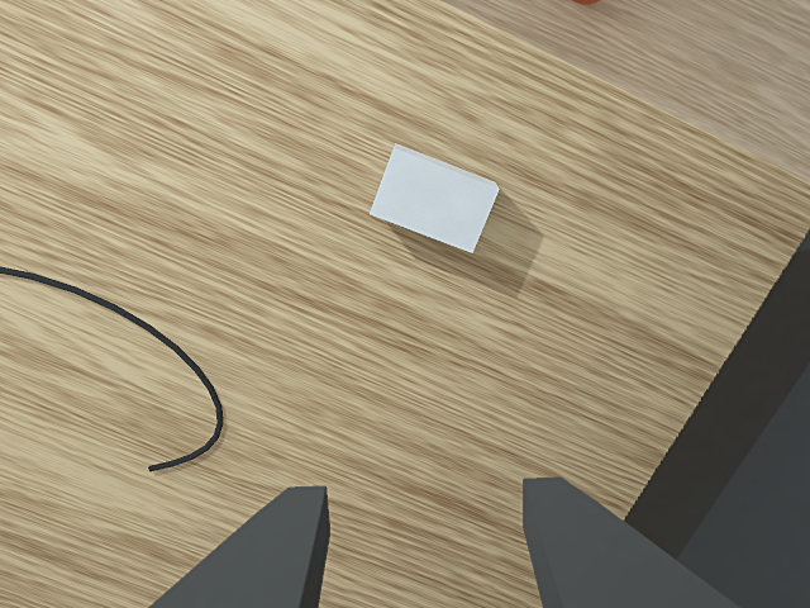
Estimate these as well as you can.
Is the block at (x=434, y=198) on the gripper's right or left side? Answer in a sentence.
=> To center on the block at (x=434, y=198), the arm must translate right.
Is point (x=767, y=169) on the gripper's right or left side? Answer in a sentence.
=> To center on point (x=767, y=169), the arm must translate right.
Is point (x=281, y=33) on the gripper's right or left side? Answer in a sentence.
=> To center on point (x=281, y=33), the arm must translate left.
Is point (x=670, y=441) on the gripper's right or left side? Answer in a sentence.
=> To center on point (x=670, y=441), the arm must translate right.
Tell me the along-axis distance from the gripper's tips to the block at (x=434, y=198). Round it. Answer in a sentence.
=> Counting only the direction the gripper points, the block at (x=434, y=198) is ahead of the jaw tips by 30 cm.
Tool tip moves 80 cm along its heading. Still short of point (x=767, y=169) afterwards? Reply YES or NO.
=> NO.
